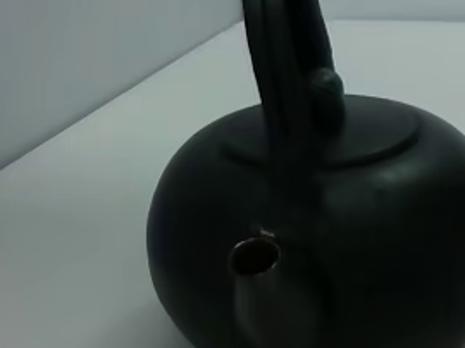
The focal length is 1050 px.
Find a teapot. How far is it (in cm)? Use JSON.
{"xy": [341, 242], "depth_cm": 33.9}
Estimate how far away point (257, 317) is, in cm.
33.1
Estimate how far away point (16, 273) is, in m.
0.496
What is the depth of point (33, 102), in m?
0.643
